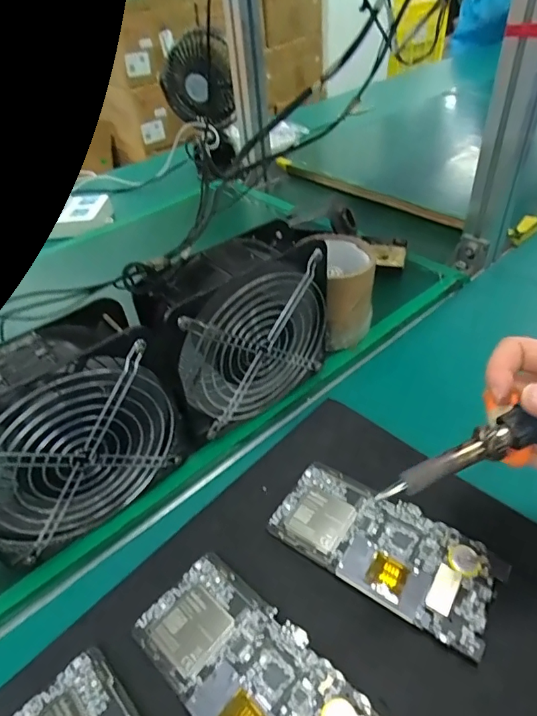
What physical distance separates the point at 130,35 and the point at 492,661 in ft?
5.422

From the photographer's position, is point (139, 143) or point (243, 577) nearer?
point (243, 577)

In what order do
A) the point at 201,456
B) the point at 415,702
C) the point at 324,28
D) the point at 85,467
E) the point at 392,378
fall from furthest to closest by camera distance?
the point at 324,28 > the point at 392,378 > the point at 201,456 > the point at 85,467 > the point at 415,702

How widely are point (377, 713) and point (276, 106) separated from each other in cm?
210.6

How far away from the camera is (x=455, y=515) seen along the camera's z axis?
13.33 inches

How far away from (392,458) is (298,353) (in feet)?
0.398

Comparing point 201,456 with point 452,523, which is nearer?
point 452,523

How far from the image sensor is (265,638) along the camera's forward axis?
293mm

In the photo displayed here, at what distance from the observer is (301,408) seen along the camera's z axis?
44.7cm

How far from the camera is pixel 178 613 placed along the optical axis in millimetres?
306

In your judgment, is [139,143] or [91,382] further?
[139,143]

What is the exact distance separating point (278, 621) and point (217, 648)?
4.1 centimetres

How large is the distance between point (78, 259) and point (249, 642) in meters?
0.682

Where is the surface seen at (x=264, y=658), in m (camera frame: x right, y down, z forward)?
(-0.003, 0.185, 0.284)

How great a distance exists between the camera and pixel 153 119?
1.569 meters

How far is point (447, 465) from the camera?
23.9 centimetres

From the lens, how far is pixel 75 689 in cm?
28.0

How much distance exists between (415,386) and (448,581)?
0.831 feet

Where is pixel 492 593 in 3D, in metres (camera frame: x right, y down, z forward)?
(0.144, 0.152, 0.299)

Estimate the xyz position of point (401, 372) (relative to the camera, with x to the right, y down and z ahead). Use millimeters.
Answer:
(153, 16, 532)

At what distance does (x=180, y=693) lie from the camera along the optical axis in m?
0.274

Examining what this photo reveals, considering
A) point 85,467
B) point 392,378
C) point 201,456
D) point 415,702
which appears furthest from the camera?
point 392,378

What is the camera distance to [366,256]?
1.522 feet
